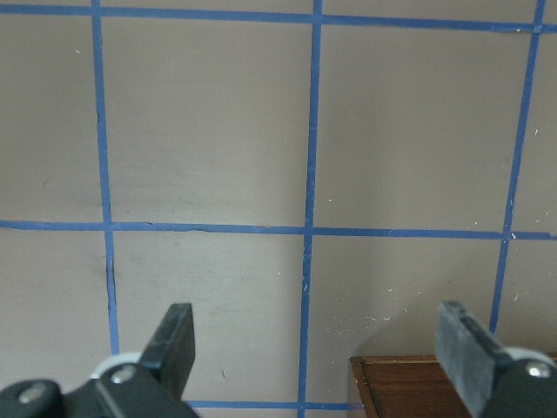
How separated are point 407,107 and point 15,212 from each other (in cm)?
46.9

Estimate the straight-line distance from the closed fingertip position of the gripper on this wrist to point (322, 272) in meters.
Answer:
0.34

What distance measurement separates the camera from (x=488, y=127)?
0.47m

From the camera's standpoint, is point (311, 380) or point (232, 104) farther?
point (311, 380)

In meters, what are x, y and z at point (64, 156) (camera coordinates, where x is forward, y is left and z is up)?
(0.463, 0.251, 0.059)

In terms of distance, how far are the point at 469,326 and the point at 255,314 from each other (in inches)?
16.03

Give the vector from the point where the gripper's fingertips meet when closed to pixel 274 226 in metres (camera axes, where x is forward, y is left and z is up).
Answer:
(0.325, 0.024, 0.016)

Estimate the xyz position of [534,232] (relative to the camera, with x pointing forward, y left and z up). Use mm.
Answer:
(491, -302, -30)

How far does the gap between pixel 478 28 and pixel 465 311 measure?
0.42m

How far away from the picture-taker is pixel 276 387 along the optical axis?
1.720 ft

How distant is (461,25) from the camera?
17.43 inches

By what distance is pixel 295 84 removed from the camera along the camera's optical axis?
452 millimetres

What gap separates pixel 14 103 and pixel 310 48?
0.33 m

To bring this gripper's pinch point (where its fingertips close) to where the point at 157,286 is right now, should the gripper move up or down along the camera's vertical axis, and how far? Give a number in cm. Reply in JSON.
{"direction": "down", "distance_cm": 5.6}

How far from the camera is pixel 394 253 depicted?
0.49 metres

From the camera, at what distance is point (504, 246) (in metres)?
0.49

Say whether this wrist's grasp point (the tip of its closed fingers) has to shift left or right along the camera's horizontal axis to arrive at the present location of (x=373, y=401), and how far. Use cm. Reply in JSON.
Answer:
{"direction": "right", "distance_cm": 8.3}

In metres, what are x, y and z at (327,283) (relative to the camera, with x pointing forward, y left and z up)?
(0.499, -0.052, -0.092)

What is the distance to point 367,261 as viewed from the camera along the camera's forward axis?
0.49m

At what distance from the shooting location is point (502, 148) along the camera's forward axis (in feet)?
1.54

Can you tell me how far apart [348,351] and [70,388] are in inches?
14.16

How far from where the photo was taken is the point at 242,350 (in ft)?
1.69

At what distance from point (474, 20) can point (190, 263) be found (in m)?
0.42

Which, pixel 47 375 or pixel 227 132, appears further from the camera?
pixel 47 375
